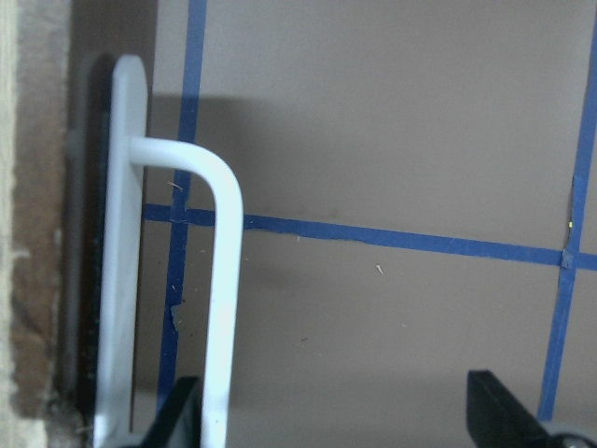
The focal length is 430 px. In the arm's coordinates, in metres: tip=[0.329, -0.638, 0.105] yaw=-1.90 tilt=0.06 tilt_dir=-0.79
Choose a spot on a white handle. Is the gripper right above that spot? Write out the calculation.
White handle: at (225, 281)
Spot straight below the gripper: (316, 312)
Error right in the picture ≈ -0.039 m
Error up in the picture ≈ 0.039 m
Picture right, in the arm's axes = (cos(yaw), sin(yaw)) = (cos(-1.90), sin(-1.90)) = (-0.323, -0.946)
Picture up, in the arm's axes = (-sin(yaw), cos(yaw)) = (0.946, -0.323)
Move = error right × picture right + error up × picture up = -0.039 × (-0.323, -0.946) + 0.039 × (0.946, -0.323) = (0.049, 0.024) m
New position = tip + move = (0.329, -0.638) + (0.049, 0.024) = (0.378, -0.614) m
Distance to move = √(0.049² + 0.024²) = 0.055 m
Lined up (within 0.02 m)? 0.055 ≥ 0.02, so no
